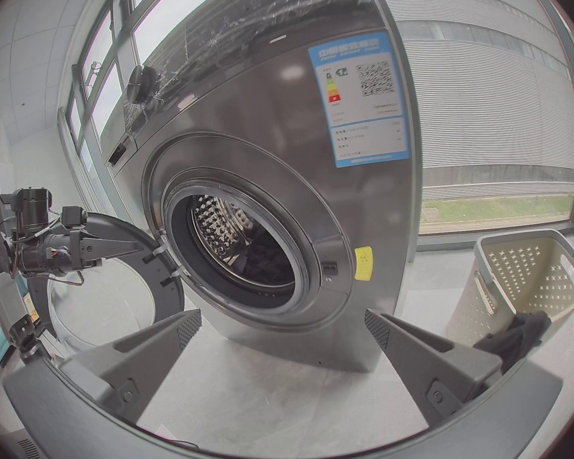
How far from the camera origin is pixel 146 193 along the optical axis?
0.296m

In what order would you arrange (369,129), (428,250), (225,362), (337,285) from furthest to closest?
(428,250), (225,362), (337,285), (369,129)

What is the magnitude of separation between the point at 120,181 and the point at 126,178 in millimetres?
52

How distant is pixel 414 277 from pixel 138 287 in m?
0.984

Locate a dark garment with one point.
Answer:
[519, 336]

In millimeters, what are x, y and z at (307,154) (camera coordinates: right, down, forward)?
(20, -71, 159)

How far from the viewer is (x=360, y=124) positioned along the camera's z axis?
12.9cm

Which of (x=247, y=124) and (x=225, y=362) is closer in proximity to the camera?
(x=247, y=124)

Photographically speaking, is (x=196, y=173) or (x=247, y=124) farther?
(x=196, y=173)

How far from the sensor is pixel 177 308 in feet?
1.338

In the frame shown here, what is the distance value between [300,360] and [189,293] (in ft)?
1.361

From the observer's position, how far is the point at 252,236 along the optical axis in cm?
64.8

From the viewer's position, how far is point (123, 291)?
281 millimetres

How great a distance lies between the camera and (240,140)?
6.83 inches

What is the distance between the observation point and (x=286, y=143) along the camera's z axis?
15.9 centimetres

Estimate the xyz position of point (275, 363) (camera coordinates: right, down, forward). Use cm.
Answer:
(-3.6, 47.5, 52.8)

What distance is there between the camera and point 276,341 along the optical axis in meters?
0.447

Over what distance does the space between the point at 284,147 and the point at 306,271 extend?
0.571ft
